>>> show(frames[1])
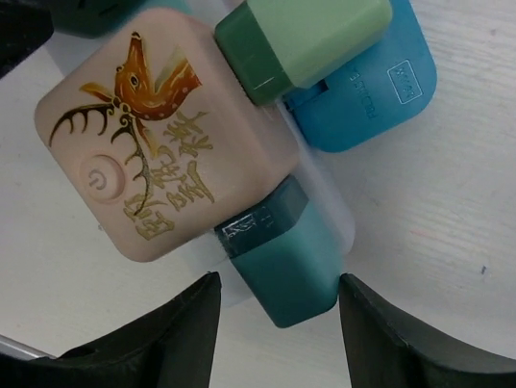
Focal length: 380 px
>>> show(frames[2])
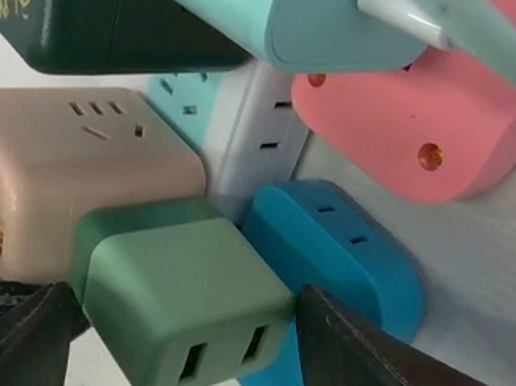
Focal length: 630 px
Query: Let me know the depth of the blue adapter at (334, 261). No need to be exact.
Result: 0.16 metres.
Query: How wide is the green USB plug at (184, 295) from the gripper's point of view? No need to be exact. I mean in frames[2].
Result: 0.04 metres.
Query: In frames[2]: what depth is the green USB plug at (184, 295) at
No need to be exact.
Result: 0.14 metres.
